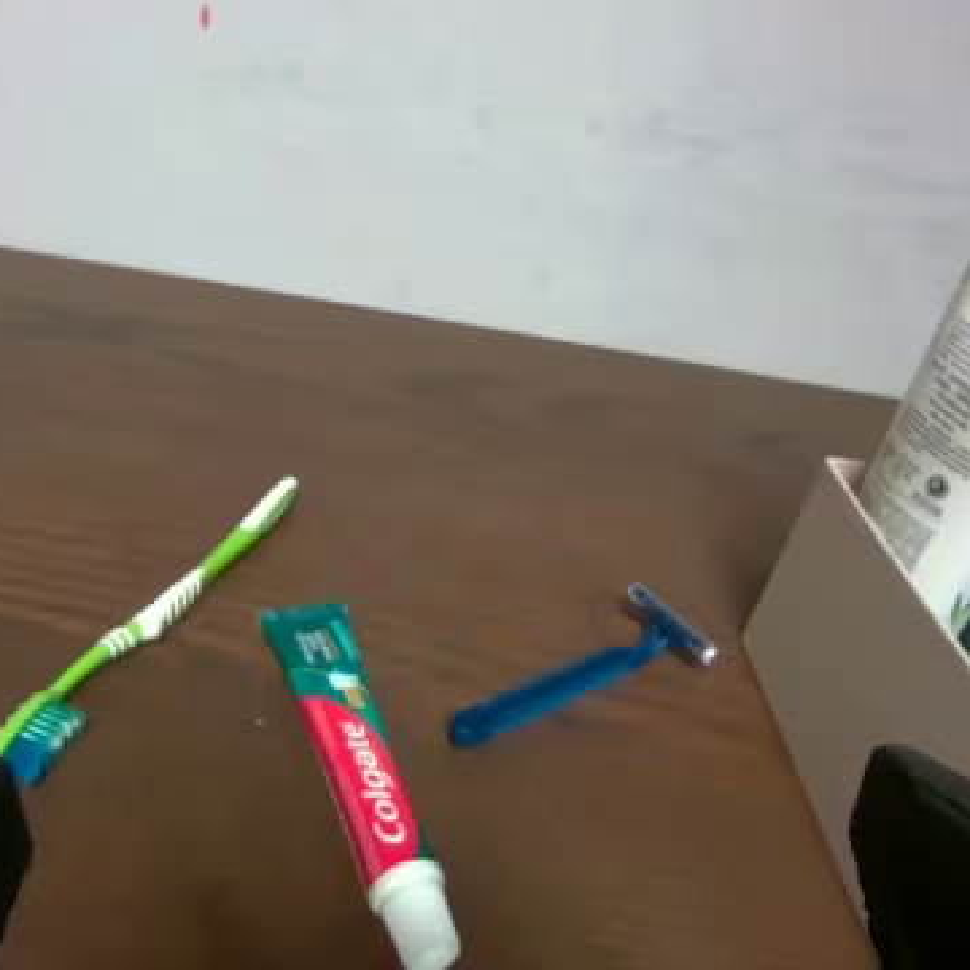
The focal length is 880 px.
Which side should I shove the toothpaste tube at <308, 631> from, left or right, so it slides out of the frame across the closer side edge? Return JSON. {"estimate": "right"}
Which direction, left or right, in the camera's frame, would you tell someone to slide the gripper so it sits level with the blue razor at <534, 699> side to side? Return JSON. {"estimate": "right"}
